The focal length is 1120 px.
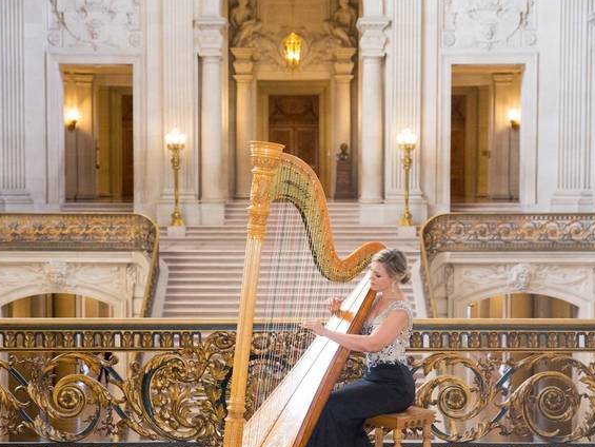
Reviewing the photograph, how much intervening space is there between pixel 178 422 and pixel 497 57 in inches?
598

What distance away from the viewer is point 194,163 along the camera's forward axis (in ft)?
67.5

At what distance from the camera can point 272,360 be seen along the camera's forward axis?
6595 millimetres

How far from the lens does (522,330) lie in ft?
21.3

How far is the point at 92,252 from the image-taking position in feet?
54.8

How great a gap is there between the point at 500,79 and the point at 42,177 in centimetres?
1049

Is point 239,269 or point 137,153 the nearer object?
point 239,269

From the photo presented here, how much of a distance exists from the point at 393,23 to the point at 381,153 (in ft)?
7.74

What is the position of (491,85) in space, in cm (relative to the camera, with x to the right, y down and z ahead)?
(437, -309, 2535)

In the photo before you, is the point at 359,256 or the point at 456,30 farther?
the point at 456,30

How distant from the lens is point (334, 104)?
24.4m

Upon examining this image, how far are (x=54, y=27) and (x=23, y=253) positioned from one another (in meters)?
5.55

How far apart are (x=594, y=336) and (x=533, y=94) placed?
47.7ft

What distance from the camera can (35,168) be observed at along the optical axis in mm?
20497

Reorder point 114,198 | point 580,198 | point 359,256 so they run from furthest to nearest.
point 114,198
point 580,198
point 359,256

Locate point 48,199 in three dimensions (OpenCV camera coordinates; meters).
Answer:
(-4.53, -0.43, 20.59)

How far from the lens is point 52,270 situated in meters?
16.7

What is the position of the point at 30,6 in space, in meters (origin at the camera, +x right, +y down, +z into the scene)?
(-4.78, -3.87, 20.27)

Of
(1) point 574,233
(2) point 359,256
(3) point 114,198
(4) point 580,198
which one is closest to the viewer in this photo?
(2) point 359,256

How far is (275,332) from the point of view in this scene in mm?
6583

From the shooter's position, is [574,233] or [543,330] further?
[574,233]

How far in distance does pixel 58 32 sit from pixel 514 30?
8.24m

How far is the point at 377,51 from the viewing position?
20.6 meters
